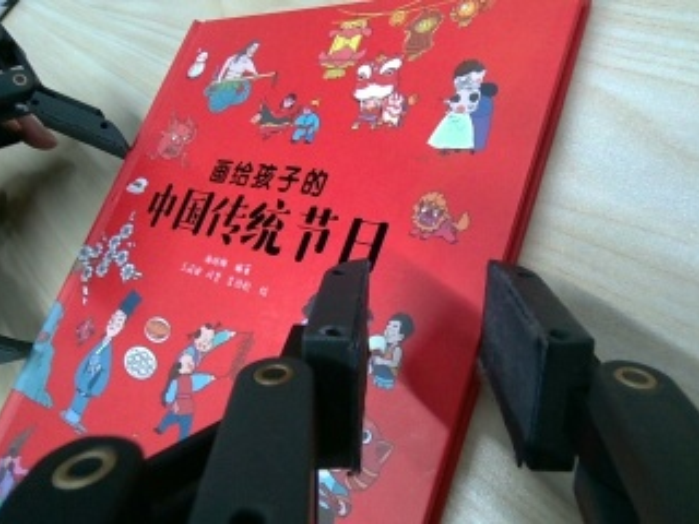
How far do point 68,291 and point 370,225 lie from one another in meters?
0.146

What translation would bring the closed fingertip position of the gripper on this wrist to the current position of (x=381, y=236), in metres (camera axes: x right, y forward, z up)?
(-0.007, 0.014, 0.013)

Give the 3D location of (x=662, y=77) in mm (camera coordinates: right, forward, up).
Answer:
(84, 120, 49)

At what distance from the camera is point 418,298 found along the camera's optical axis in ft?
0.364

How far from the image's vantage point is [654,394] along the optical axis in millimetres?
60

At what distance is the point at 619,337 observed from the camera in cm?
10.6

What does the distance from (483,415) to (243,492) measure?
61 millimetres

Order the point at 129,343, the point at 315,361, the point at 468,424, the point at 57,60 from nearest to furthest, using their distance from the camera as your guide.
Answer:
1. the point at 315,361
2. the point at 468,424
3. the point at 129,343
4. the point at 57,60

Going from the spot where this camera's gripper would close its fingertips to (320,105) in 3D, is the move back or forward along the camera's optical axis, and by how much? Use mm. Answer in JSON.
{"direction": "forward", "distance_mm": 56}

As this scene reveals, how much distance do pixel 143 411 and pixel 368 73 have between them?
136 mm

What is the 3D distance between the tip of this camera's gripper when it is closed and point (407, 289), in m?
0.003

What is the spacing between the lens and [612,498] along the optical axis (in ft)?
0.199

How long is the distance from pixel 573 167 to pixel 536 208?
0.021 metres

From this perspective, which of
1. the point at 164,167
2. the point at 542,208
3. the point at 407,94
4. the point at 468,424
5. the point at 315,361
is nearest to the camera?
the point at 315,361

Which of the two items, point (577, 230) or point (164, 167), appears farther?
point (164, 167)

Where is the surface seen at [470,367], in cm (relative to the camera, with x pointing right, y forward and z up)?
(2.5, 9.7, -2.2)

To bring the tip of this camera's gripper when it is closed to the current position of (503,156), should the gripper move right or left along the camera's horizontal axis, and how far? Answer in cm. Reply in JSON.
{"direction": "right", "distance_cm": 2.1}

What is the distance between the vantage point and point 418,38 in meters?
0.155

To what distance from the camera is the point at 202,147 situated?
0.193 m

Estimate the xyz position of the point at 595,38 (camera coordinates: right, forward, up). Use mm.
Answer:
(72, 134, 66)

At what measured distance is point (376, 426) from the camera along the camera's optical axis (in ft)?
0.336

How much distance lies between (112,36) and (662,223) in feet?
1.017

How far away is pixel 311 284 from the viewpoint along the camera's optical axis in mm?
135

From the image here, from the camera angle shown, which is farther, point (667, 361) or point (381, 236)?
point (381, 236)

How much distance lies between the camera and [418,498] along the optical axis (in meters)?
0.093

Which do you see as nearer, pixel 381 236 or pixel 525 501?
pixel 525 501

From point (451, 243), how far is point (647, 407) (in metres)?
0.059
